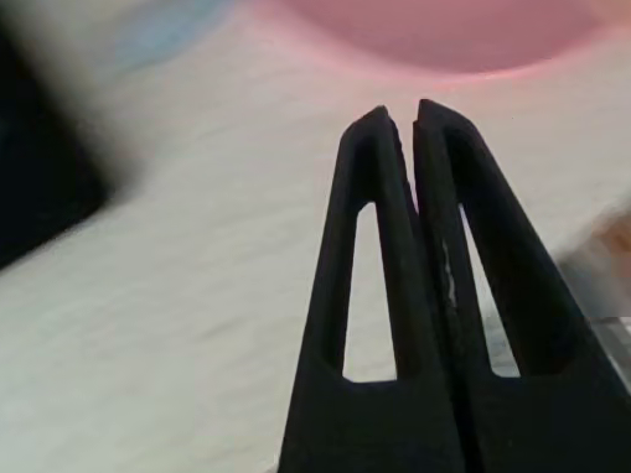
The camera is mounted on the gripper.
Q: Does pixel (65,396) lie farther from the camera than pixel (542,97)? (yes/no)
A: No
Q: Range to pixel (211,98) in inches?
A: 11.5
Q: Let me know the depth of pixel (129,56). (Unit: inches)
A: 11.5
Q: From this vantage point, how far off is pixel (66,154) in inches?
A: 11.0
